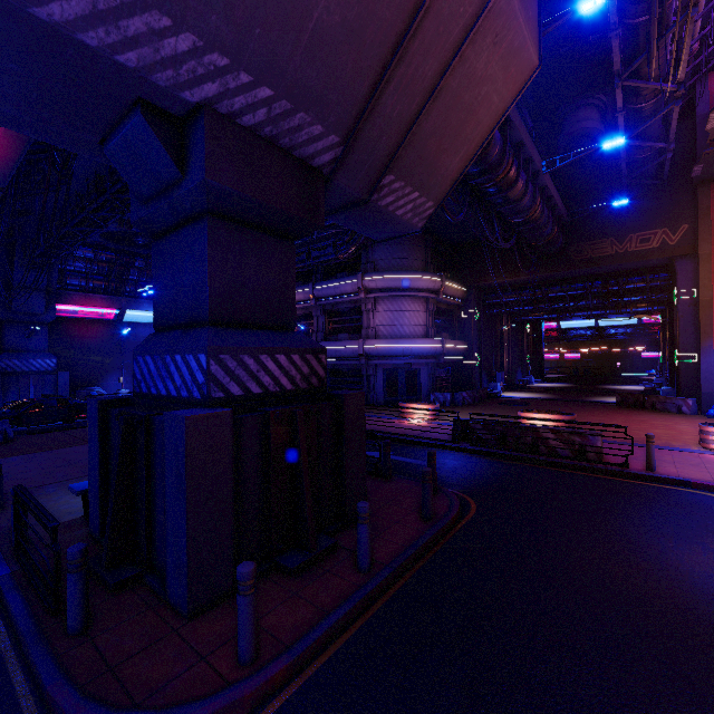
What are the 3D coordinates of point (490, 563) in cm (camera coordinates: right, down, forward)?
(233, 361, 623)

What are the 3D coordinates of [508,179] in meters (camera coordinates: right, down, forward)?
(6.30, -7.42, 14.88)

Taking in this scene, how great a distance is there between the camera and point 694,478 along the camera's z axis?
32.0 feet

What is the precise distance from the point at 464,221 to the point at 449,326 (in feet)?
27.6

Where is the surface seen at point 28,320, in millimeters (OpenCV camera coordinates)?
(-21972, -2425, 23875)

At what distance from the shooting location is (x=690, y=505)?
845 cm

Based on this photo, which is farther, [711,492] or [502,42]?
[711,492]

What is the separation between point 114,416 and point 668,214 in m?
29.7

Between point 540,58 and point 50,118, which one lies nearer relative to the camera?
point 50,118

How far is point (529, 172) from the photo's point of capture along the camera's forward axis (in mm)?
16109

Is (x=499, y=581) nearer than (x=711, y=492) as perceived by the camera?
Yes

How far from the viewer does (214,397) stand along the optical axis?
5645mm

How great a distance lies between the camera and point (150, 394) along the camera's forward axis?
6863mm

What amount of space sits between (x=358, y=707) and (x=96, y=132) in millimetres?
9125

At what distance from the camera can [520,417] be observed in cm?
1251

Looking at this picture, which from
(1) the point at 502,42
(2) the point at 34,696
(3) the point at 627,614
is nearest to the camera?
(2) the point at 34,696

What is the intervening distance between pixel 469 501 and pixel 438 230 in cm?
2186

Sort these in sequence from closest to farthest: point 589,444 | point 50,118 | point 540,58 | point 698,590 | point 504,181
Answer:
point 698,590 < point 50,118 < point 540,58 < point 589,444 < point 504,181

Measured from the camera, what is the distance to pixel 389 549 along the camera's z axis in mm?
6387

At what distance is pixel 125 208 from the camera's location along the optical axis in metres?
14.0

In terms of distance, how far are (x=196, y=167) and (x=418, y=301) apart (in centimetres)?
2110

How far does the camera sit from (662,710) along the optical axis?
11.9 ft

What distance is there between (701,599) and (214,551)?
7.12 metres
